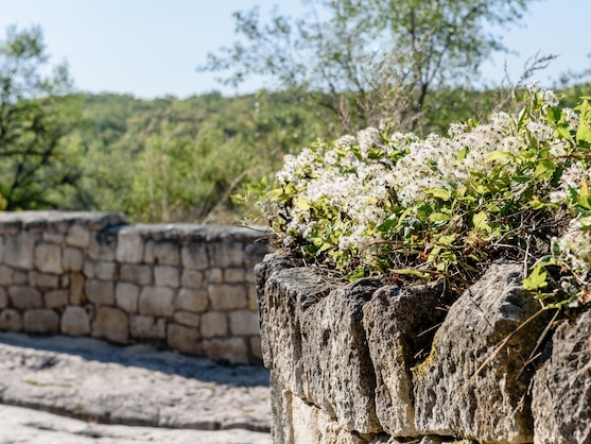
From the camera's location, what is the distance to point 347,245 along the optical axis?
2140 mm

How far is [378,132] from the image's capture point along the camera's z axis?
3169mm

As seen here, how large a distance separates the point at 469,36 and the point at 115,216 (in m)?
4.79

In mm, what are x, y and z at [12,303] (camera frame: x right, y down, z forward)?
(-2672, 765, 7654)

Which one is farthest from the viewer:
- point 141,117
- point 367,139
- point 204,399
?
point 141,117

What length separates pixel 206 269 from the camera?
6.79 m

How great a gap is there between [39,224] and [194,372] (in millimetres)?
2099

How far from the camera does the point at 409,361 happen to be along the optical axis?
1726mm

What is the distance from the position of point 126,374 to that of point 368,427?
4937 mm

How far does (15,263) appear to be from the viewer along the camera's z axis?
7603 mm

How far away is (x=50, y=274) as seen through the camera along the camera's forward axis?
7481mm

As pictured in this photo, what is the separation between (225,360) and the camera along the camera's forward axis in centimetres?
682

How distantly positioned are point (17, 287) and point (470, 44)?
580 centimetres

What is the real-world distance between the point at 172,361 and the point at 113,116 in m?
26.0

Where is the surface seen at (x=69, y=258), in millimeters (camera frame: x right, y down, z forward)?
(-2052, 332, 7367)

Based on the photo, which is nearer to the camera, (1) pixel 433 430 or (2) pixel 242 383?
(1) pixel 433 430

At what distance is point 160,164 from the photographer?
34.3 feet

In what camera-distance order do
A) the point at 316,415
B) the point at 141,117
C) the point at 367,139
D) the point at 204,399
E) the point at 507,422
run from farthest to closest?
1. the point at 141,117
2. the point at 204,399
3. the point at 367,139
4. the point at 316,415
5. the point at 507,422

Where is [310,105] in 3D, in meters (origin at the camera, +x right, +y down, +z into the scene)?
(0.19, -1.46, 10.16)

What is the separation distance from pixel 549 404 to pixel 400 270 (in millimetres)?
558

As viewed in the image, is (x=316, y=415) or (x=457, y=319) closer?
(x=457, y=319)

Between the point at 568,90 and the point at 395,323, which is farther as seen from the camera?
the point at 568,90

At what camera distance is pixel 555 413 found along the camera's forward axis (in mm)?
1336
